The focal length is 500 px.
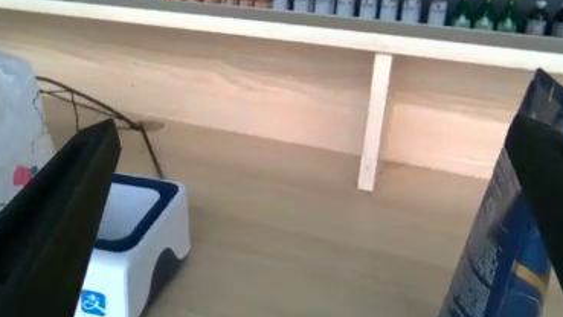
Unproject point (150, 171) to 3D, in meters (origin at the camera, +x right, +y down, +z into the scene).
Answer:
(-0.153, 0.015, 0.587)

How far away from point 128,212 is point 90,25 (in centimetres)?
48.5

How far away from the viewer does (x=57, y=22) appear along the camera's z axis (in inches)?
30.53

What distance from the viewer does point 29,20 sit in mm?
798

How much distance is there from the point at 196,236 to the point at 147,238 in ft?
0.394

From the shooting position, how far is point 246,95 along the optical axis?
69.5 centimetres

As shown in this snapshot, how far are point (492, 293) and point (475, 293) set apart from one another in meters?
0.012

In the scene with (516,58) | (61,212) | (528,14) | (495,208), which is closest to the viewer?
(61,212)

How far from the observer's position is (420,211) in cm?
52.0

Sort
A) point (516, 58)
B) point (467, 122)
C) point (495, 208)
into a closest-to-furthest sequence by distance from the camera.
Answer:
point (495, 208) < point (516, 58) < point (467, 122)

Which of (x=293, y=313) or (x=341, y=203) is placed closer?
(x=293, y=313)

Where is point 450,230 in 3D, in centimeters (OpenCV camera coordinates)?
(16.3, 7.0, 48.4)

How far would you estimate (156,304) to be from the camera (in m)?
0.375

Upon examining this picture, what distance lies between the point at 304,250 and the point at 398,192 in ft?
0.520

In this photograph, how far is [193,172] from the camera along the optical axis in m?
0.587

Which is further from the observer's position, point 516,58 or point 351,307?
point 516,58

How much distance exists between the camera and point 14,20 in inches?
31.78

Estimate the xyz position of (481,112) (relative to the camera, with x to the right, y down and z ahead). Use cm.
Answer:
(22.6, -5.2, 56.8)

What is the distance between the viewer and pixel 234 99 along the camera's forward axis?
707 mm

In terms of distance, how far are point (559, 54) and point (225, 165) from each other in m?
0.370

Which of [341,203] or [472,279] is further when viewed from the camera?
[341,203]

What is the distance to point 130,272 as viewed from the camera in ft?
1.063

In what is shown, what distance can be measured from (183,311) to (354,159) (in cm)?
33.5
